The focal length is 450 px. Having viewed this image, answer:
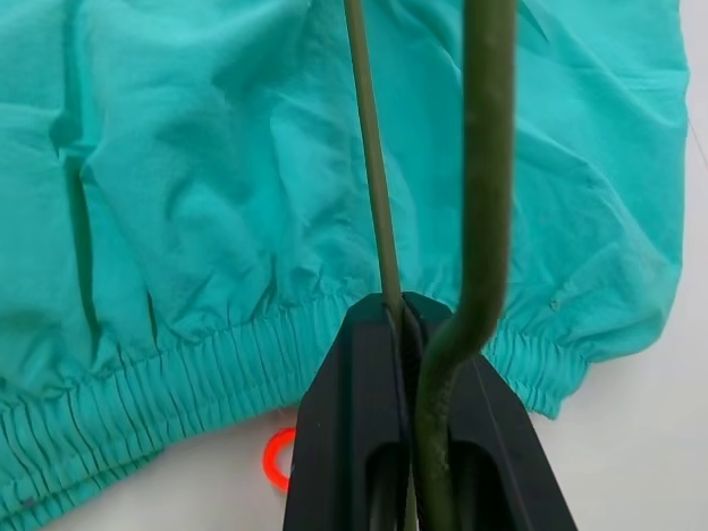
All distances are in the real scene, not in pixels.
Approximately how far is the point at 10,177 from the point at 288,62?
80 millimetres

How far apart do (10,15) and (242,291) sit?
0.327 feet

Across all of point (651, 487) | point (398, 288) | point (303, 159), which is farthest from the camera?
point (651, 487)

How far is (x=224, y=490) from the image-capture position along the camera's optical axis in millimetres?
127

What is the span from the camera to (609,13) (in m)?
0.228

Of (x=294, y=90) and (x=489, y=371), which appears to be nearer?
(x=489, y=371)

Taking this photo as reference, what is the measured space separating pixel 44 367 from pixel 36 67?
81 mm

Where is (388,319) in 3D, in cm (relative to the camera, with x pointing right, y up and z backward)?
(0.6, -1.0, -8.0)

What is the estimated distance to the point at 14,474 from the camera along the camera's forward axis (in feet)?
0.355

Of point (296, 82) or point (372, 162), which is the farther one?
point (296, 82)

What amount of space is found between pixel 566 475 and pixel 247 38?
185 millimetres

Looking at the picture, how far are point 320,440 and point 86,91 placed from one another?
0.117m

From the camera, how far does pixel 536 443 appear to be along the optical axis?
2.38 inches

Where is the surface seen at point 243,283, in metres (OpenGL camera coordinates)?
(-0.030, -0.005, -0.119)

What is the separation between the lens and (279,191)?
12.6 centimetres

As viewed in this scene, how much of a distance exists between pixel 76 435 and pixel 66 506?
0.072ft

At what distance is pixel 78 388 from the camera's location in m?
0.112

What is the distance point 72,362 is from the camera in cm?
11.2

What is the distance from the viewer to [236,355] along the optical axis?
119 mm

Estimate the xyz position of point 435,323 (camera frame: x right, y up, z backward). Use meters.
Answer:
(0.014, -0.010, -0.075)

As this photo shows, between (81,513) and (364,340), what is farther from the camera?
(81,513)

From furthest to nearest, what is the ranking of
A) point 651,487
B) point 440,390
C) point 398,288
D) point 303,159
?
point 651,487 → point 303,159 → point 398,288 → point 440,390

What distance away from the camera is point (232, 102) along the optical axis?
123 mm
